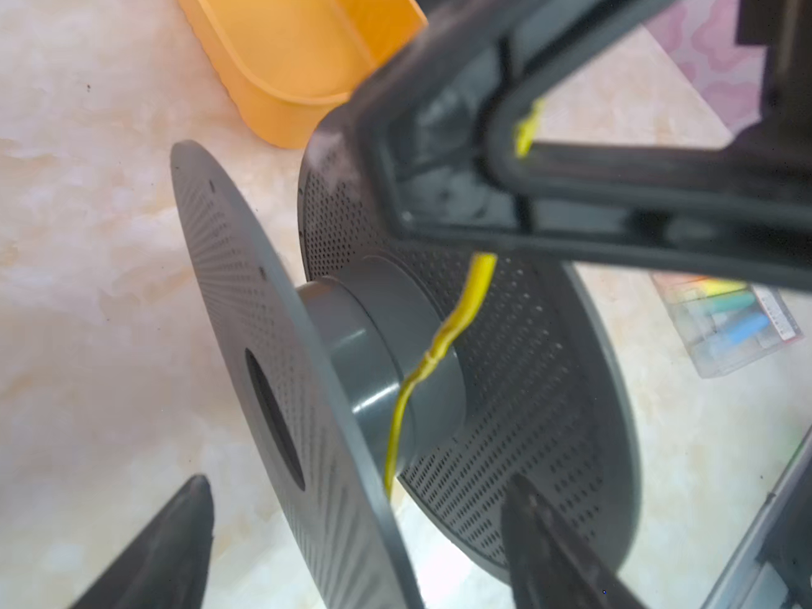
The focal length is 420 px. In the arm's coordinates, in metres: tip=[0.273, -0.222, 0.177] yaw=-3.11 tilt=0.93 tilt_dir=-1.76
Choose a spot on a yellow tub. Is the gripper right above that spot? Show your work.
Yellow tub: pixel (297, 4)
Spot straight below the gripper: (268, 483)
Gap right in the image ≈ -0.003 m
Gap up in the image ≈ 0.370 m
Image right, in the arm's axes = (cos(yaw), sin(yaw)) = (cos(-3.11), sin(-3.11)) = (-1.000, -0.032)
Image up, in the arm's axes = (-sin(yaw), cos(yaw)) = (0.032, -1.000)
Move = gap right × image right + gap up × image up = -0.003 × (-1.000, -0.032) + 0.370 × (0.032, -1.000) = (0.015, -0.370) m
Goal = tip + move = (0.273, -0.222) + (0.015, -0.370) = (0.288, -0.592) m
Length of the move = √(0.015² + (-0.370)²) = 0.370 m
Lined up (within 0.02 m)? 0.370 ≥ 0.02, so no
